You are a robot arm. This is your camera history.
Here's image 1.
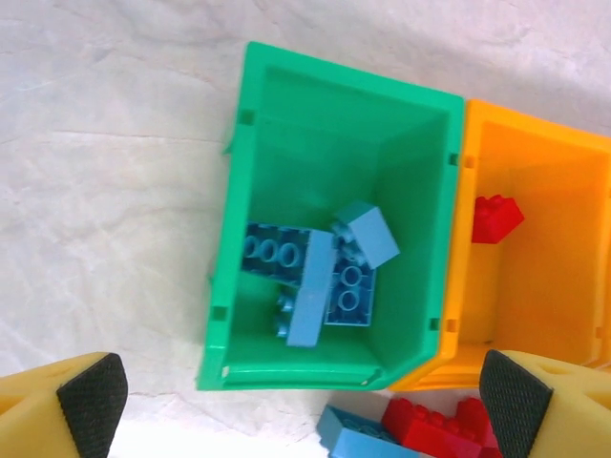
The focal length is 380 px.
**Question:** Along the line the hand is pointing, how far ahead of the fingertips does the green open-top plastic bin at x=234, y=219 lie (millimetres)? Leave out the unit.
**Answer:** 85

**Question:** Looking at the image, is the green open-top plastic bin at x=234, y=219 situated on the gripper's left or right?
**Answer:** left

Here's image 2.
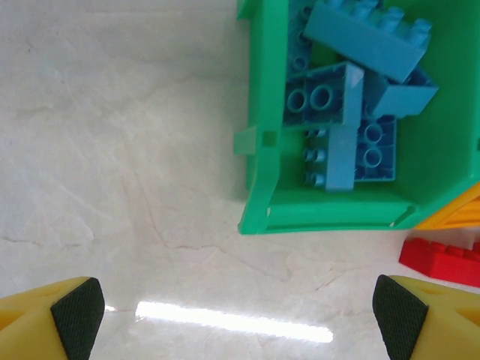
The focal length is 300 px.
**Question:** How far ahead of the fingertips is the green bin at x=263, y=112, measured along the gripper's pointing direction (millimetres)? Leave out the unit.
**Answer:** 61

